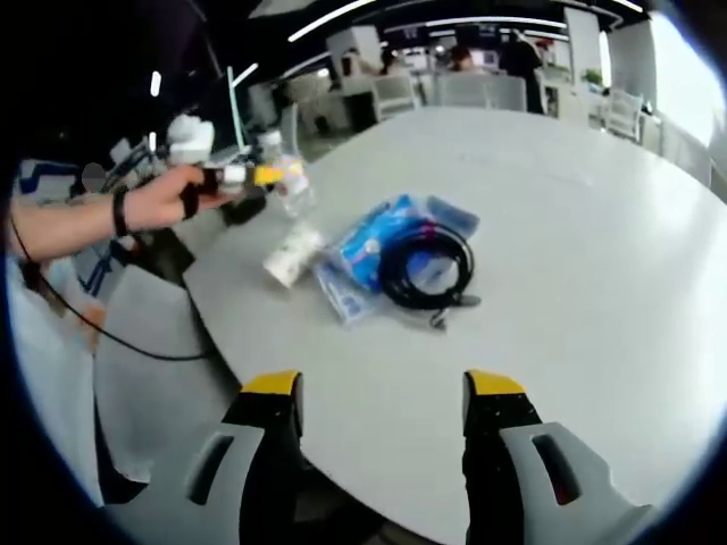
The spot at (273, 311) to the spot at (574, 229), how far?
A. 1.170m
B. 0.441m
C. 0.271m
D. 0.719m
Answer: B. 0.441m
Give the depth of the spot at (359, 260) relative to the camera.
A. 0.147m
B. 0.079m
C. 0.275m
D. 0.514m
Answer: C. 0.275m
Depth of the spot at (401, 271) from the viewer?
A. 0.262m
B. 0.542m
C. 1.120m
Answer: A. 0.262m
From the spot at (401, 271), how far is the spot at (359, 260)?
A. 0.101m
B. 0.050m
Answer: B. 0.050m
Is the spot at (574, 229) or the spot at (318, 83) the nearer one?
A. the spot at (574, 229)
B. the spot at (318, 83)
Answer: A. the spot at (574, 229)
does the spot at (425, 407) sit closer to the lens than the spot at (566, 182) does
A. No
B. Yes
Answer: B. Yes
